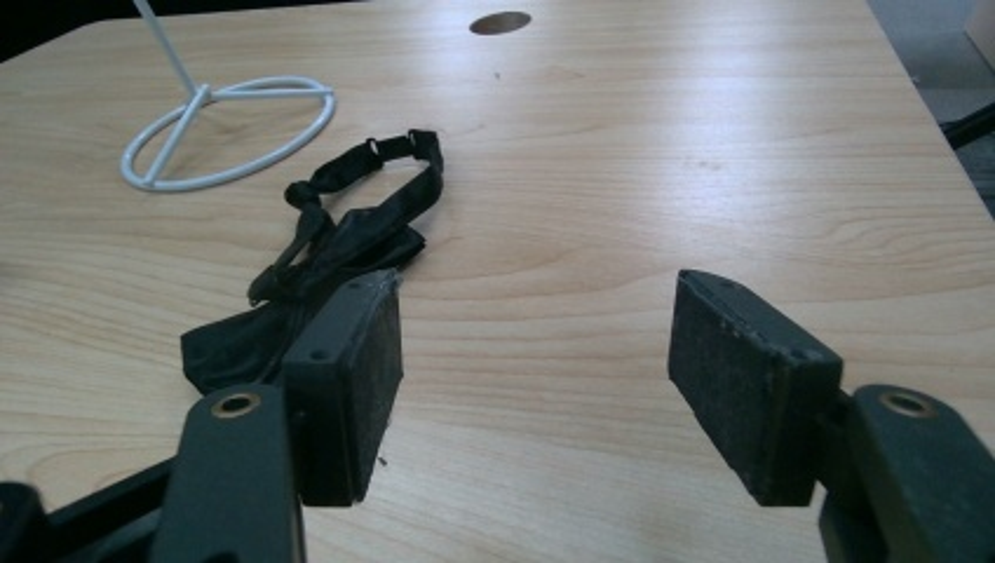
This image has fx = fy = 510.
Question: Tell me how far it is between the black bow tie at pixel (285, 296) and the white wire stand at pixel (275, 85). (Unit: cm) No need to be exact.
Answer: 26 centimeters

